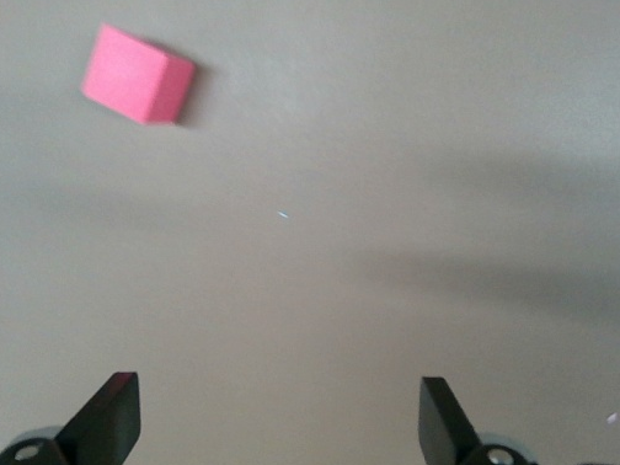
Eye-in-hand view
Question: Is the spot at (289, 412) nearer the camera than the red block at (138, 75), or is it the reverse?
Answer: The red block at (138, 75)

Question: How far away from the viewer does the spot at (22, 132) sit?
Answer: 47.1 cm

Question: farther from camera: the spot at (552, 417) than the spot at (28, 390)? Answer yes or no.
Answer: No

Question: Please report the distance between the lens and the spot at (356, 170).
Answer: 43.0 cm

